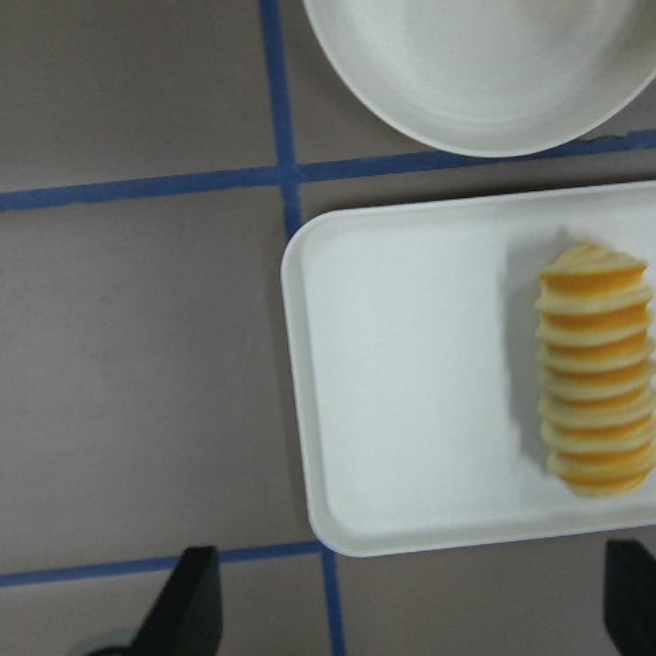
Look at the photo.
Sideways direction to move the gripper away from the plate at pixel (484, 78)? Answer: left
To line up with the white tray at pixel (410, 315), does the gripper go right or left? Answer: right
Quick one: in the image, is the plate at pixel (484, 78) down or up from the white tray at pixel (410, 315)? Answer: up
